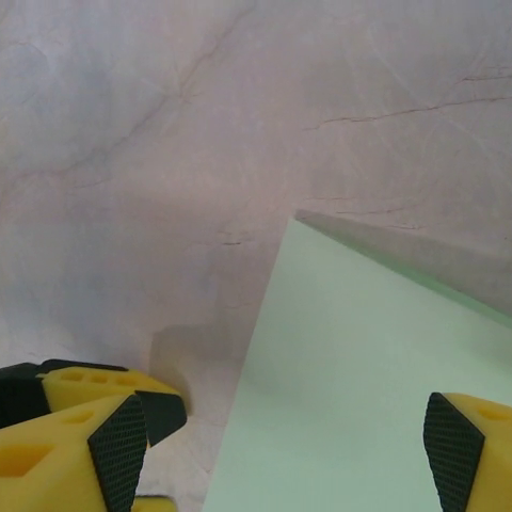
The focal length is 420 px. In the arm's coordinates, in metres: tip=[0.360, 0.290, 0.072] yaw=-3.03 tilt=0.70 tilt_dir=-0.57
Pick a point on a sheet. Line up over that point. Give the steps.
Sheet: pixel (368, 373)
Going straight down, the gripper lands at: (378, 354)
Offset right in the picture ≈ -0.004 m
Offset up in the picture ≈ -0.008 m
Picture right, in the arm's axes = (cos(yaw), sin(yaw)) = (cos(-3.03), sin(-3.03)) = (-0.994, -0.111)
Picture up, in the arm's axes = (-sin(yaw), cos(yaw)) = (0.111, -0.994)
Move = offset right × picture right + offset up × picture up = -0.004 × (-0.994, -0.111) + (-0.008) × (0.111, -0.994) = (0.003, 0.008) m
Target = tip + move = (0.360, 0.290) + (0.003, 0.008) = (0.363, 0.298) m
Length of the move = √(0.003² + 0.008²) = 0.009 m
Lined up before moving (within 0.02 m)? 0.009 < 0.02, so yes
